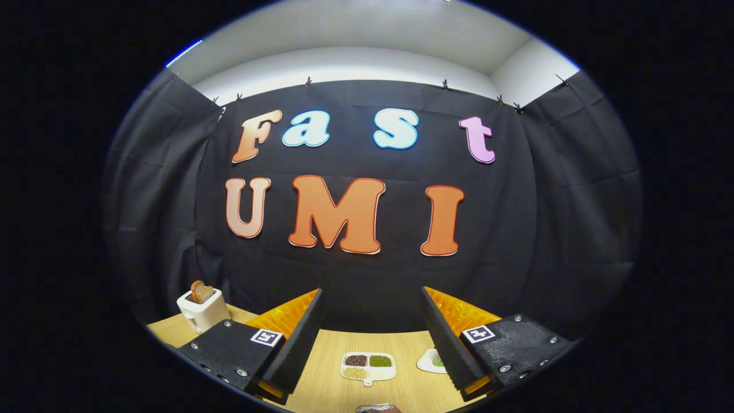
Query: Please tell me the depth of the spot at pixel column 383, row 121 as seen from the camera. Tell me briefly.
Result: 703 millimetres or so.
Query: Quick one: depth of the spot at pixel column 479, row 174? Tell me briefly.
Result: 675 millimetres.
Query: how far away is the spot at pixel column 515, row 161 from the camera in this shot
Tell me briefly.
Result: Depth: 676 millimetres.
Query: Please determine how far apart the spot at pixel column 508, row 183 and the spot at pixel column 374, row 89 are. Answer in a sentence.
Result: My estimate is 810 millimetres.
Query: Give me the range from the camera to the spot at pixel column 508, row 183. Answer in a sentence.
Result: Its depth is about 671 millimetres.
